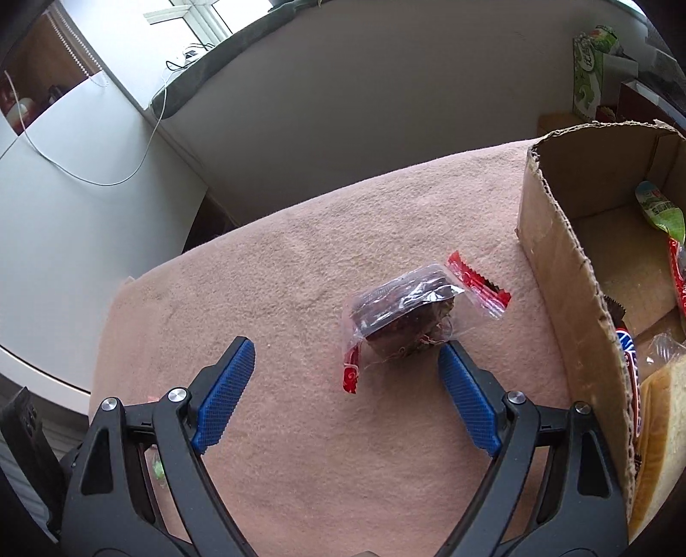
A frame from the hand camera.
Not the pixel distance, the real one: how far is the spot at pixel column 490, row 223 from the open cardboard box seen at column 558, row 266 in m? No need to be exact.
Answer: 0.07
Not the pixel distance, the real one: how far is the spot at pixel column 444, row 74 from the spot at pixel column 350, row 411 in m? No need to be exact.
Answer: 0.63
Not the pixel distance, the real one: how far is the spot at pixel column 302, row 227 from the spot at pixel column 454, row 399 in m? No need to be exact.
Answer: 0.16
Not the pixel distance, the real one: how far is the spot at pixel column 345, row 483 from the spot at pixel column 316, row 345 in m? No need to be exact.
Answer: 0.08
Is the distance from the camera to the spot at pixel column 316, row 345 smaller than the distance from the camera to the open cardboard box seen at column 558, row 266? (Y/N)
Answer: N
